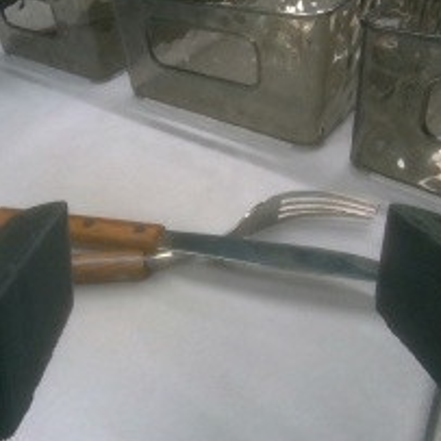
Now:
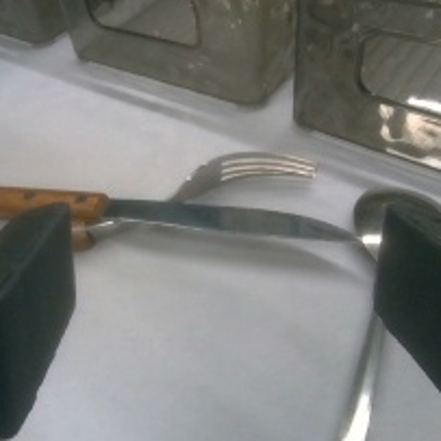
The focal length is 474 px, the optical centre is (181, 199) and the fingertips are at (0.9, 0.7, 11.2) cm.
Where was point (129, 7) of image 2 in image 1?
[188, 47]
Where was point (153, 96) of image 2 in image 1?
[208, 133]
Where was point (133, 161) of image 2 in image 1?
[189, 195]
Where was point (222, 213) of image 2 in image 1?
[280, 250]
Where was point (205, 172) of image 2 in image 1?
[264, 209]
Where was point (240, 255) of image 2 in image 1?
[298, 294]
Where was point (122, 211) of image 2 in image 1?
[180, 244]
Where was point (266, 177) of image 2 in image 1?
[324, 216]
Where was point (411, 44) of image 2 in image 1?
out of view
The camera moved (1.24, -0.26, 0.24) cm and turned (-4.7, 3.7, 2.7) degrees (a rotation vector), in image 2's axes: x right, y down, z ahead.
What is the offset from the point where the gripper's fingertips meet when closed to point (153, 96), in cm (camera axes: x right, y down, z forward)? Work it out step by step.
Match in image 1: (208, 133)
Lens distortion: small
Without the rotation = (208, 133) rotated by (4.7, -3.7, -2.7) degrees = (173, 92)
Parallax in x = 173 - 153 = 20 px
Pixels from centre = 173 - 181 = -8 px
Depth = (focal length × move right - pixels from centre × move ahead) / parallax = (474 × 1.24 - (-8) × 0.24) / 20 = (587.76 - (-1.92)) / 20 = 589.68 / 20 = 29.5 cm
Right of the camera = (x - centre x) × depth / focal length = (153 - 181) × 29.5 / 474 = -1.7 cm
Down from the camera = (y - centre y) × depth / focal length = (96 - 199) × 29.5 / 474 = -6.4 cm
Offset = (right, down, depth) - fingertips = (-1.7, -6.4, 29.5) - (0.9, 0.7, 11.2) = (-2.6, -7.1, 18.3) cm
Between the fingers? no
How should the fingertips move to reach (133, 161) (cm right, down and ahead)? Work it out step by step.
Match in image 1: (189, 195)
Lens distortion: small
Without the rotation = (189, 195) rotated by (4.7, -3.7, -2.7) degrees = (157, 156)
Parallax in x = 157 - 133 = 24 px
Pixels from centre = 157 - 181 = -24 px
Depth = (focal length × move right - pixels from centre × move ahead) / parallax = (474 × 1.24 - (-24) × 0.24) / 24 = (587.76 - (-5.76)) / 24 = 593.52 / 24 = 24.7 cm
Right of the camera = (x - centre x) × depth / focal length = (133 - 181) × 24.7 / 474 = -2.5 cm
Down from the camera = (y - centre y) × depth / focal length = (161 - 199) × 24.7 / 474 = -2.0 cm
Offset = (right, down, depth) - fingertips = (-2.5, -2.0, 24.7) - (0.9, 0.7, 11.2) = (-3.4, -2.7, 13.5) cm
Between the fingers? no
